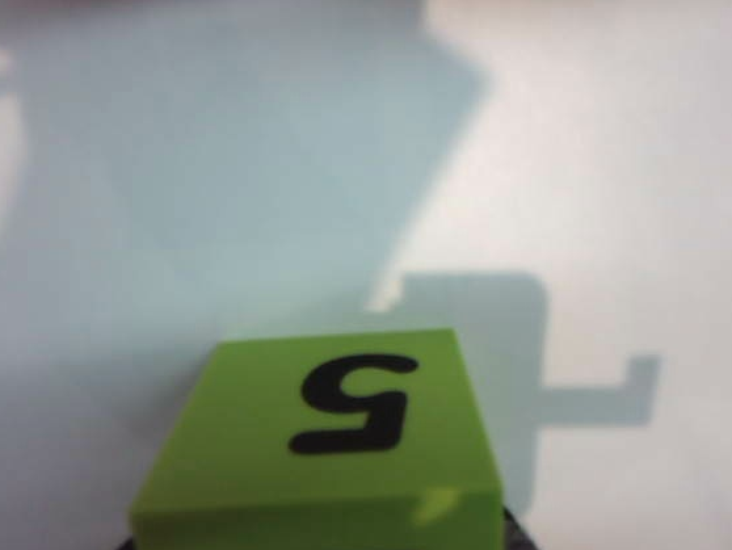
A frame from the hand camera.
point (x=589, y=1) distance to camera: 10.6 cm
sensor-to-point (x=731, y=64) distance: 10.9 cm
depth of point (x=79, y=490): 14.2 cm
point (x=289, y=179) camera range: 11.7 cm
camera depth of point (x=364, y=22): 10.7 cm
sensor-to-point (x=727, y=243) distance: 12.0 cm
